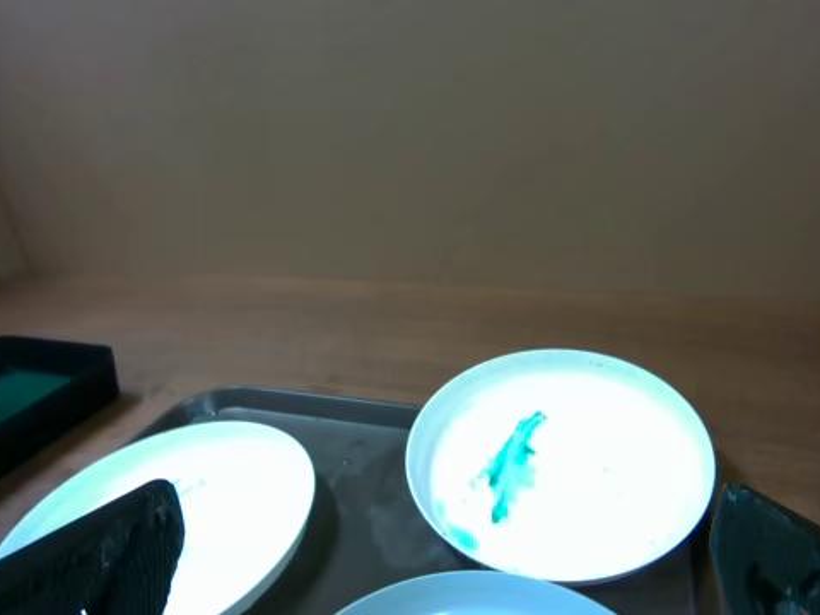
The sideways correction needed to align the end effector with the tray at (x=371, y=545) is 0.045 metres to the left.
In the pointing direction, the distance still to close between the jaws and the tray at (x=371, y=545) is 0.162 metres.
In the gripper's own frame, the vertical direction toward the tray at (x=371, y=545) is down.
